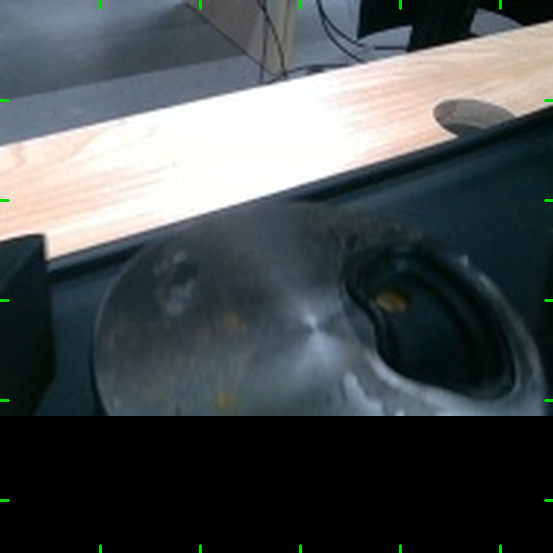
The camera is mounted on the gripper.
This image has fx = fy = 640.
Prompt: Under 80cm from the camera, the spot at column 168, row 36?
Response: no

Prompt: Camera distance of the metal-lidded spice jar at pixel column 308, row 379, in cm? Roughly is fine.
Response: 8

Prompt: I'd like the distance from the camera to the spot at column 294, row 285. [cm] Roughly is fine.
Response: 9

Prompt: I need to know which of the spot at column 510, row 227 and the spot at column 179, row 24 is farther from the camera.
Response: spot at column 179, row 24

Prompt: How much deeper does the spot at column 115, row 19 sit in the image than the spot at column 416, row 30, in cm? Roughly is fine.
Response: 60

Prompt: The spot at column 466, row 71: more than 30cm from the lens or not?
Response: yes

